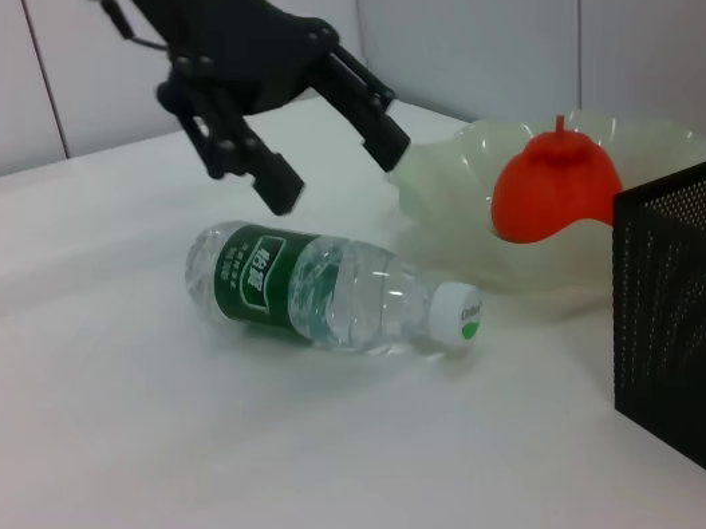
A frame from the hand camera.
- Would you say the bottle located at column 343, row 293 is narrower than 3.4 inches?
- Yes
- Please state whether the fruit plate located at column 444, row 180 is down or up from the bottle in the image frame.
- Up
